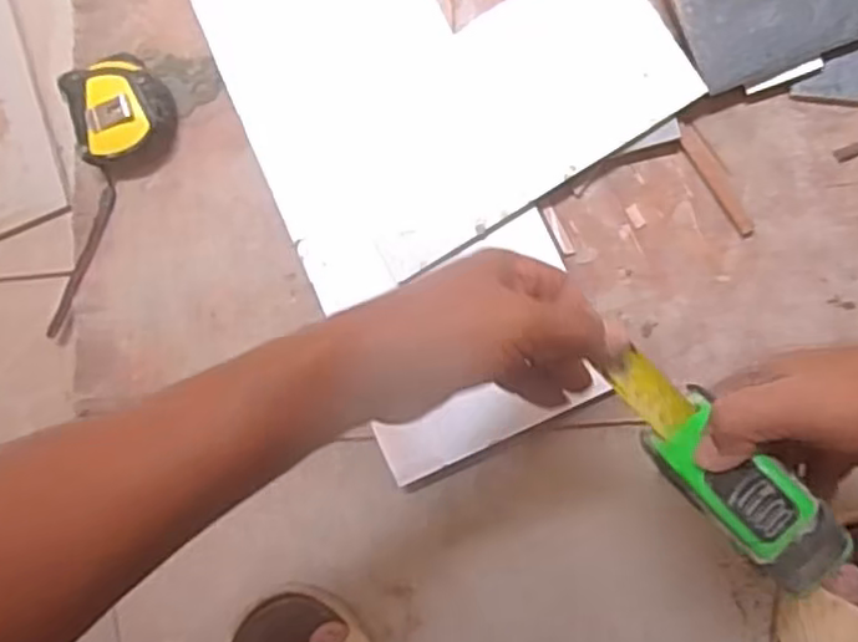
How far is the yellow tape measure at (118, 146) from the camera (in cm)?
59.3
